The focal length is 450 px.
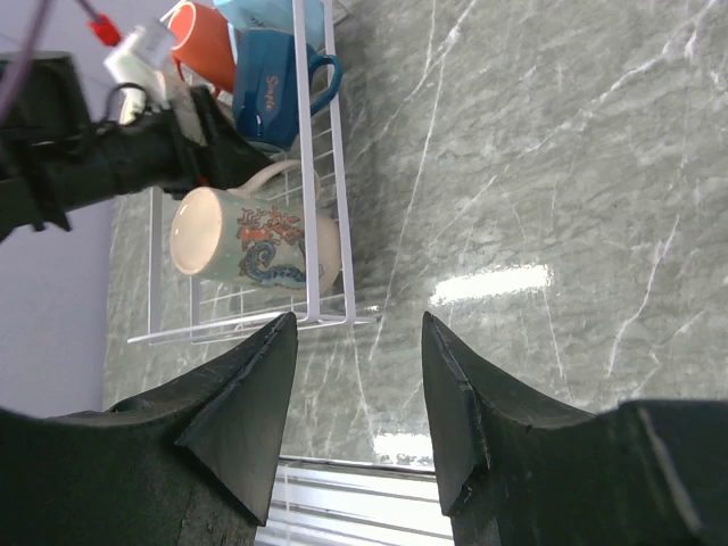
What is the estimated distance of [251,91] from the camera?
0.455 meters

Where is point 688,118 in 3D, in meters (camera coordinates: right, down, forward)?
(0.240, -0.115, 0.336)

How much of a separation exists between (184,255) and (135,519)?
1.124 ft

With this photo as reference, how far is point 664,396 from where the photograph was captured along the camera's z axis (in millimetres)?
322

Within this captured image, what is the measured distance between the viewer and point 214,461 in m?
0.076

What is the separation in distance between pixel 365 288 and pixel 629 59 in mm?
319

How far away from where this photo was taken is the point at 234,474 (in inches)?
3.41

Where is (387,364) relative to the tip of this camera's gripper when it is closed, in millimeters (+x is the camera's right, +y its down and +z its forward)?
(20, 79, 313)

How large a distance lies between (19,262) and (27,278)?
29mm

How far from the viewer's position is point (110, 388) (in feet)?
2.587

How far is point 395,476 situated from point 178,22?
552 mm

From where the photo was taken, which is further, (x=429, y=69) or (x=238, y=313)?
(x=238, y=313)

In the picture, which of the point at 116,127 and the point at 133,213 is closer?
the point at 116,127

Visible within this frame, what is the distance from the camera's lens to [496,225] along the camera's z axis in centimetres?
41.4

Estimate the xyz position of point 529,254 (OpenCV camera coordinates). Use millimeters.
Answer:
(138, -14, 392)

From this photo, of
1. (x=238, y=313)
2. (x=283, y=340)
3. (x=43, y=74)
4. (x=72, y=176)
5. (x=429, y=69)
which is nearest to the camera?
(x=283, y=340)

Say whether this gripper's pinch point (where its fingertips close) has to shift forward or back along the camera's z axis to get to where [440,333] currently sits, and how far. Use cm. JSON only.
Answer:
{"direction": "back", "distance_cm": 2.7}

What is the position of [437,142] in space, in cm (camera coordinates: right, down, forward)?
(6.7, -13.2, 46.2)

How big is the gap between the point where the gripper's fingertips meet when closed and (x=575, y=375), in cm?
27.7

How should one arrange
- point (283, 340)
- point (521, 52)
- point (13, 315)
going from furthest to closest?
point (13, 315), point (521, 52), point (283, 340)

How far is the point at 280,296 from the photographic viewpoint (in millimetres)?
564

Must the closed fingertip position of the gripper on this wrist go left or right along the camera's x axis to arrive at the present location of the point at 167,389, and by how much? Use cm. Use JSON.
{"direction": "left", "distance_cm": 3.4}

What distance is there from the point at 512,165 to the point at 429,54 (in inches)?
6.63

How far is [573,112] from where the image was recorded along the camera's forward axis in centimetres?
38.6

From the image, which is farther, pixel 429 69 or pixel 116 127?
pixel 429 69

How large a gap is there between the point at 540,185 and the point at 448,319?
0.147m

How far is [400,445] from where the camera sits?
44.1 cm
